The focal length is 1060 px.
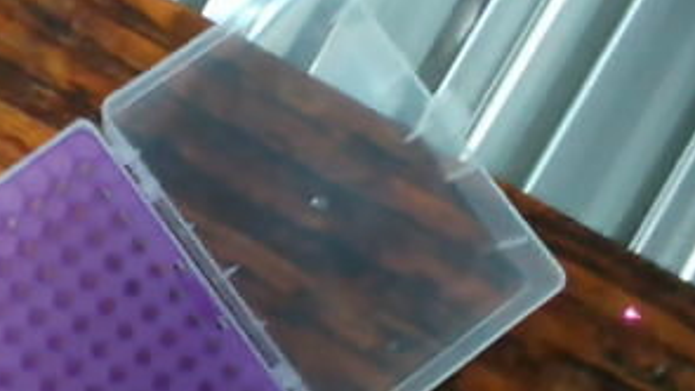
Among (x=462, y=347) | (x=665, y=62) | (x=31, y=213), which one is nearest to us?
(x=31, y=213)

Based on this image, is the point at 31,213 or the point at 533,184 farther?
the point at 533,184

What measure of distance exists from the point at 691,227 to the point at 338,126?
11.8 cm

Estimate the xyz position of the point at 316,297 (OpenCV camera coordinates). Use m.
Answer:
(-0.010, 0.033, 0.343)

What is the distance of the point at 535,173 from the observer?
0.36 meters

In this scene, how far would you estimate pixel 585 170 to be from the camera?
0.36 metres

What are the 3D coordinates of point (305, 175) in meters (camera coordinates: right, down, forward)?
(-0.014, -0.006, 0.345)

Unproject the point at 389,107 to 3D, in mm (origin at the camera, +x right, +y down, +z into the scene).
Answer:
(13, -28, 348)

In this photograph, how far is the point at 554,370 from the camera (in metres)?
0.35

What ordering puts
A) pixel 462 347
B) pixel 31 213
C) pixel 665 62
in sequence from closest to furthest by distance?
pixel 31 213
pixel 462 347
pixel 665 62

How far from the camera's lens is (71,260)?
293 mm

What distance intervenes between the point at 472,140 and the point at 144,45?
0.11 meters

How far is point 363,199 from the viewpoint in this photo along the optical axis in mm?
347

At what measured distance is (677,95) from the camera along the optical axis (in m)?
0.36

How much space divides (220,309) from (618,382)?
0.14 metres

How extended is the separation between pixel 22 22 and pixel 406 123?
12.9cm

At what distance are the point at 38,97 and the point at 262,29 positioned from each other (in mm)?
76

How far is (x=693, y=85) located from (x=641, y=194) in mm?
39

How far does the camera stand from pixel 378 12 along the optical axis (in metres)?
0.35

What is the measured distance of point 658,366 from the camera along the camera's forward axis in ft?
1.17

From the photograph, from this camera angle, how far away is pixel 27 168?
293 mm

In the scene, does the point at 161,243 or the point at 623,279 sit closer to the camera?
the point at 161,243

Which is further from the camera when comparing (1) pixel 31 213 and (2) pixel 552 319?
(2) pixel 552 319
